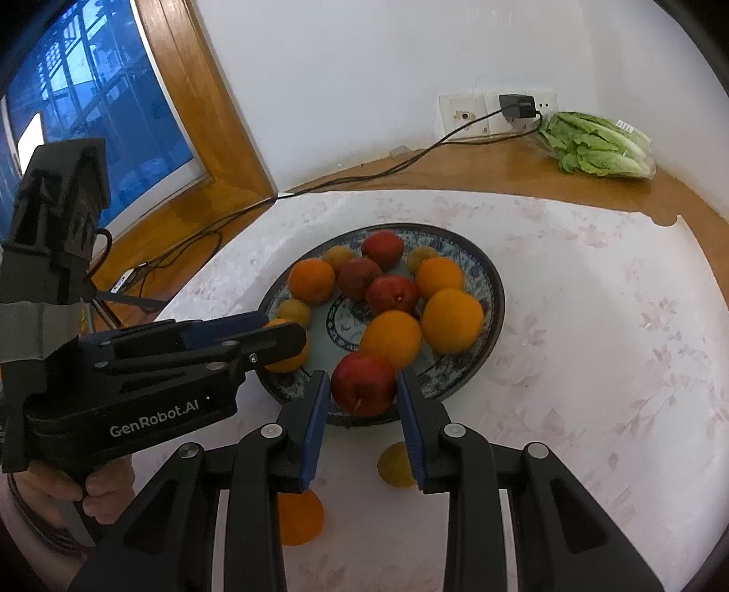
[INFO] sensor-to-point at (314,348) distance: 19 centimetres
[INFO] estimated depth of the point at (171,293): 35 centimetres
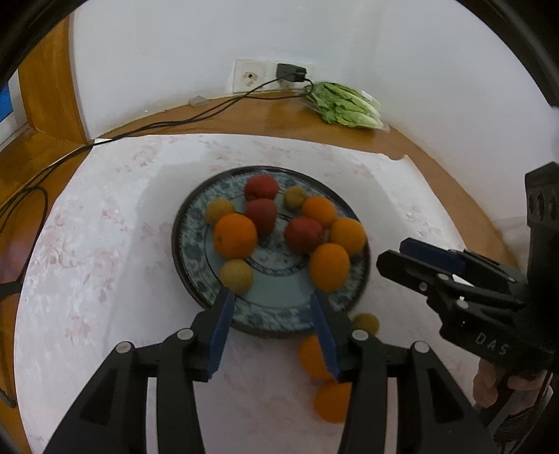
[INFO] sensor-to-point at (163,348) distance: 7 centimetres
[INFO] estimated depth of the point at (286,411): 11 centimetres
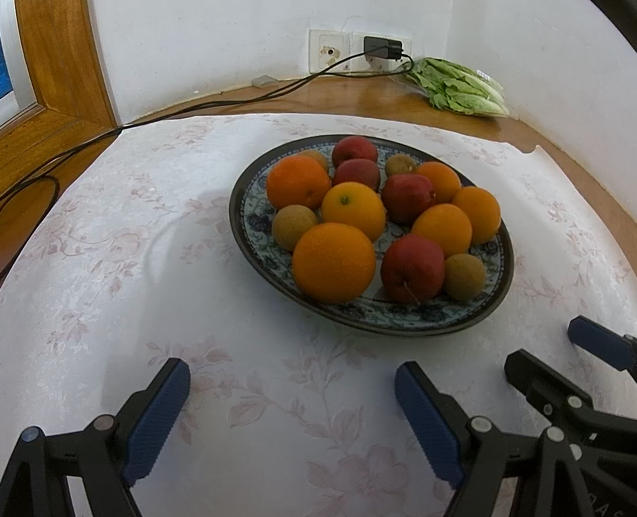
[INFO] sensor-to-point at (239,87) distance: 40 centimetres
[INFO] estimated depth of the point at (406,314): 13 centimetres
